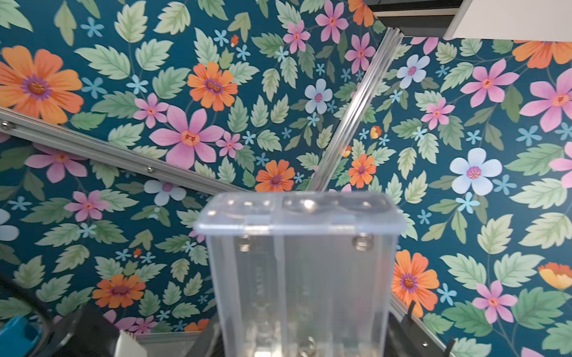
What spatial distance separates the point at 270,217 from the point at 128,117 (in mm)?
566

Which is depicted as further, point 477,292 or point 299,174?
point 299,174

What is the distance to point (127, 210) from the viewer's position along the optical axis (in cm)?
61.5

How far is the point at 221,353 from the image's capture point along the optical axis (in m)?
0.09

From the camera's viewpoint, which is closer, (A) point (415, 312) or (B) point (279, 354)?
(B) point (279, 354)

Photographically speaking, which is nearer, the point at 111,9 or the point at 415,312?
the point at 111,9

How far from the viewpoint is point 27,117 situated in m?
0.45

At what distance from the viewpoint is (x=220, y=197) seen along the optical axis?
8.1cm

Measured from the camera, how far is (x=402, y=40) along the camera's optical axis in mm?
712

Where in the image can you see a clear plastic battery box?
(296,292)

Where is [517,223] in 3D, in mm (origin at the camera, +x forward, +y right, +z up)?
(439, 378, -68)

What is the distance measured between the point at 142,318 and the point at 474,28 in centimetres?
111.1

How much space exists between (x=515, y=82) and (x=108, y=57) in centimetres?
73.2

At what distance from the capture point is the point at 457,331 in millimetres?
473

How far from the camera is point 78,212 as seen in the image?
1.874 ft

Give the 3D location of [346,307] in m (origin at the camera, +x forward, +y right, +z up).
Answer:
(0.076, 0.017, -0.033)

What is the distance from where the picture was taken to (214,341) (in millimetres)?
85

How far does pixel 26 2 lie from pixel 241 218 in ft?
1.86
